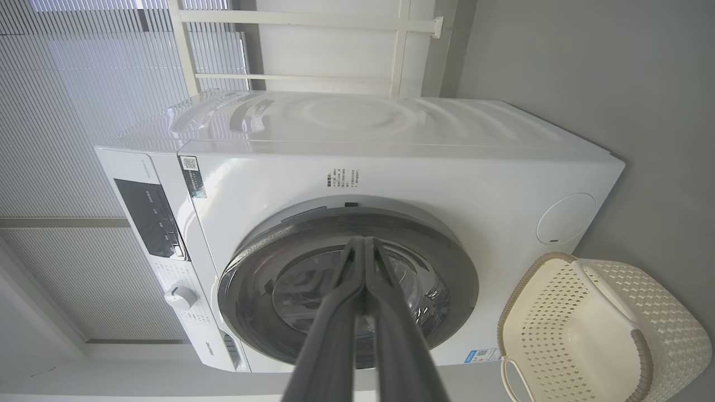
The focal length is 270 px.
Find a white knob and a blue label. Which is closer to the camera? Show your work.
White knob: pixel (179, 297), depth ≈ 52.2 cm
Blue label: pixel (483, 354), depth ≈ 71.7 cm
Depths: 52.2 < 71.7
Closer: white knob
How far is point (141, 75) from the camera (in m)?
1.20
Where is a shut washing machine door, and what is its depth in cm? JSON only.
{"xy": [262, 290], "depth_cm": 51.5}
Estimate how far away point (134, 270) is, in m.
1.72
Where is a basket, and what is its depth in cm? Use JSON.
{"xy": [658, 329], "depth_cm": 31.4}
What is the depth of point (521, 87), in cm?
72.1
